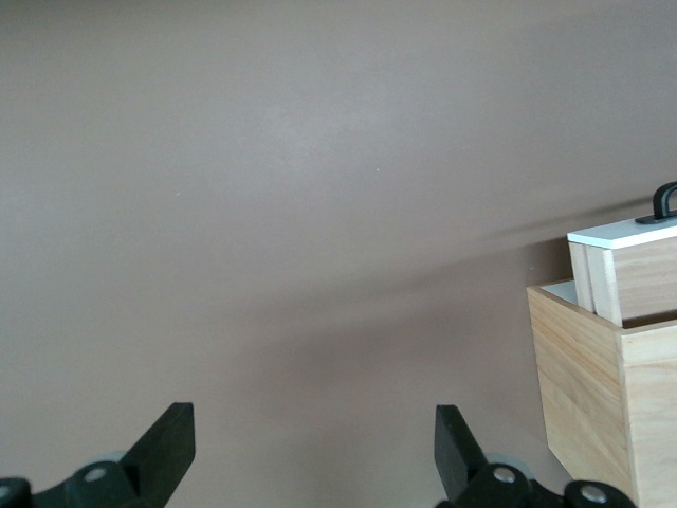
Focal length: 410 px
From the viewpoint of this photo, the point at (424, 374) is 603 mm away.
The image puts the point at (138, 469) at a depth of 114 mm.
Looking through the camera, the point at (152, 233) is about 570 mm away.
